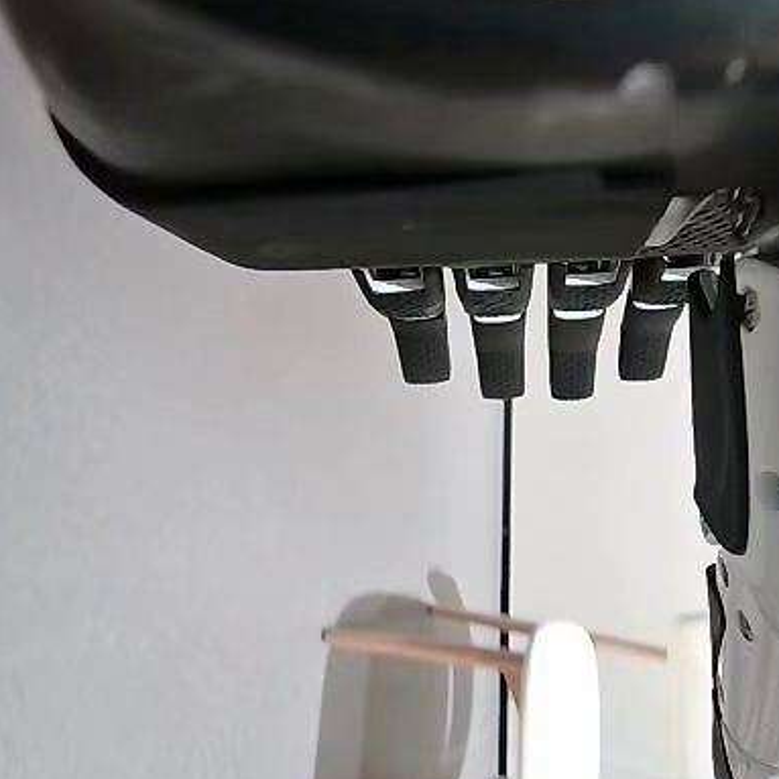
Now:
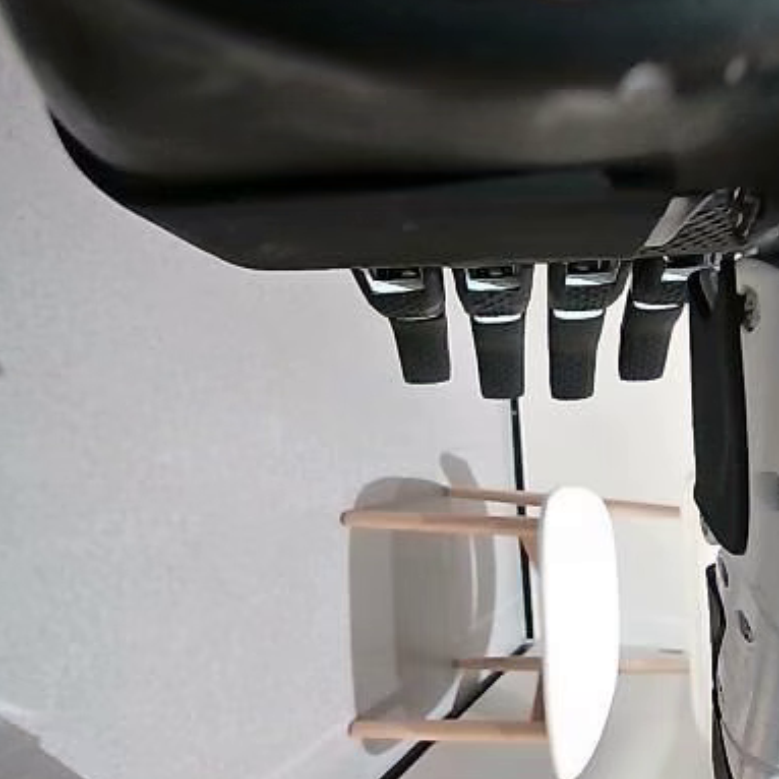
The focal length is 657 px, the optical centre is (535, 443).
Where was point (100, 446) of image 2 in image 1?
[100, 552]
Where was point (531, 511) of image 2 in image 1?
[515, 642]
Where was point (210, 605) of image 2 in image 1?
[178, 724]
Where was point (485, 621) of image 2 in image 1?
[456, 754]
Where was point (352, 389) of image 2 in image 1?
[351, 506]
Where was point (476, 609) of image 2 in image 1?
[449, 742]
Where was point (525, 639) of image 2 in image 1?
out of view
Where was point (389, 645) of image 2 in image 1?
out of view
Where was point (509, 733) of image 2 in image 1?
out of view
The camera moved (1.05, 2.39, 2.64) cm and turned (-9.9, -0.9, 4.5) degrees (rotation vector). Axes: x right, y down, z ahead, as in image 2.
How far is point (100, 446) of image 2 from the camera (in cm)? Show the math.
Same point in image 1: (100, 552)
Lens distortion: small
Corrected for the turn = (100, 552) rotated by (9.9, 0.9, -4.5) degrees = (127, 469)
Parallax in x = 127 - 100 = 27 px
Pixels from centre = 127 - 535 = -408 px
Depth = (focal length * move right - pixels from centre * move ahead) / parallax = (657 * 1.05 - (-408) * 2.64) / 27 = (689.85 - (-1077.12)) / 27 = 1766.97 / 27 = 65.4 cm
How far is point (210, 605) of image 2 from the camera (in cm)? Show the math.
Same point in image 1: (178, 724)
Lens distortion: small
Corrected for the turn = (178, 724) rotated by (9.9, 0.9, -4.5) degrees = (229, 621)
Parallax in x = 229 - 210 = 19 px
Pixels from centre = 229 - 535 = -306 px
Depth = (focal length * move right - pixels from centre * move ahead) / parallax = (657 * 1.05 - (-306) * 2.64) / 19 = (689.85 - (-807.84)) / 19 = 1497.69 / 19 = 78.8 cm
